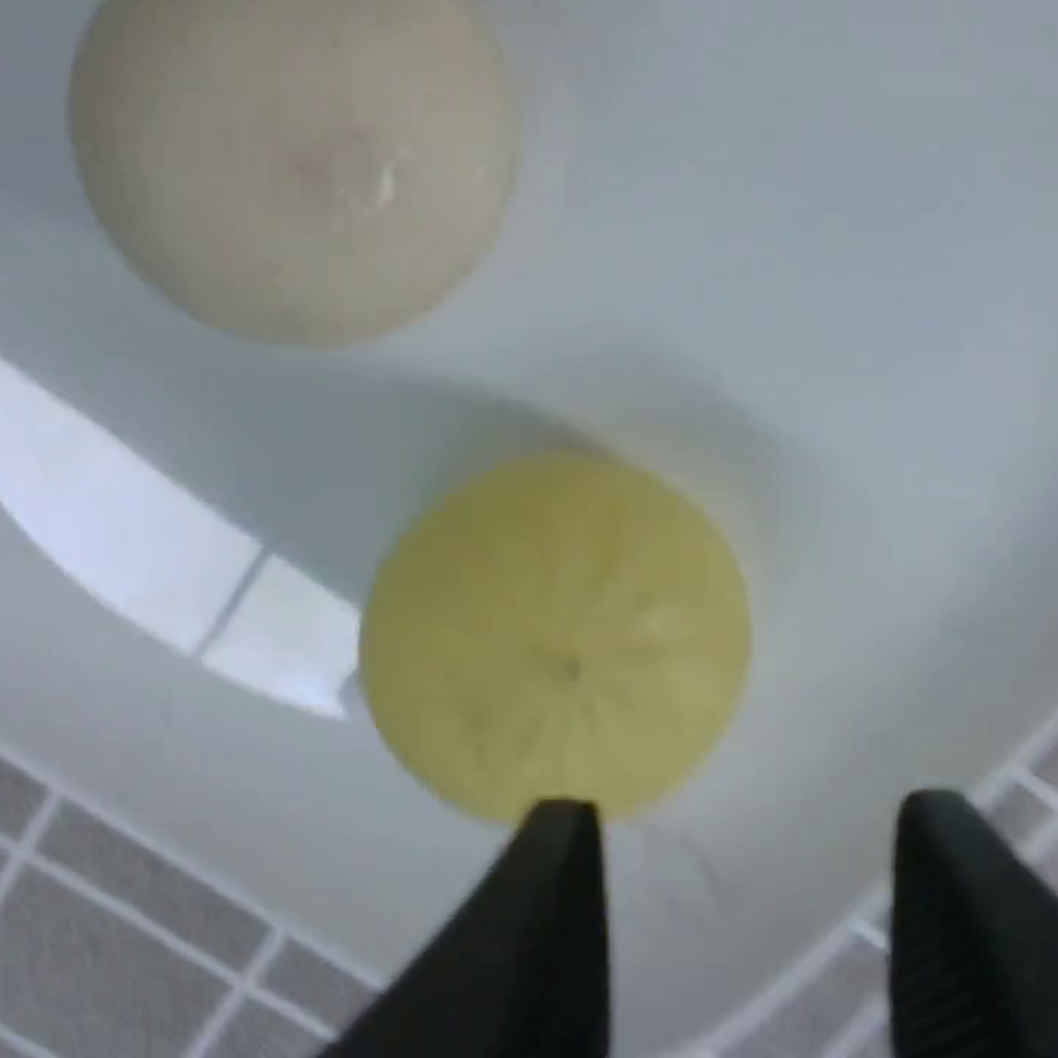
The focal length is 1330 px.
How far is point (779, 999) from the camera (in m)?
0.239
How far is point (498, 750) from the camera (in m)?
0.176
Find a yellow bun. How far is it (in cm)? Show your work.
Location: (557, 614)
Edge pixels: (421, 779), (694, 505)
Size in the image = √((694 - 421)² + (779 - 505)²) = 387 px
Actual size ≈ 5.4 cm
Depth = focal length × actual size / size in the image = 1330 × 5.4 / 387 = 18.6 cm
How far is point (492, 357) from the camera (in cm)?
20.3
